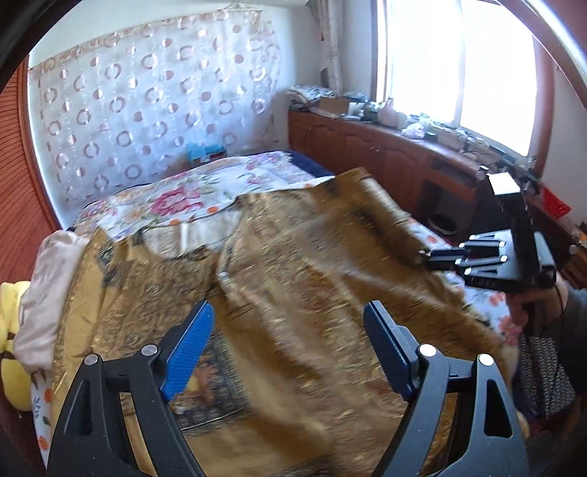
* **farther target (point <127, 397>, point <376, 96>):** point <376, 96>
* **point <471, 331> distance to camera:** 0.18 metres
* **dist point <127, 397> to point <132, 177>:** 1.97 metres
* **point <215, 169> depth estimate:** 1.22 metres
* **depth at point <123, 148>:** 1.36 metres
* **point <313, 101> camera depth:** 1.66 metres
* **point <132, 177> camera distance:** 1.54 metres
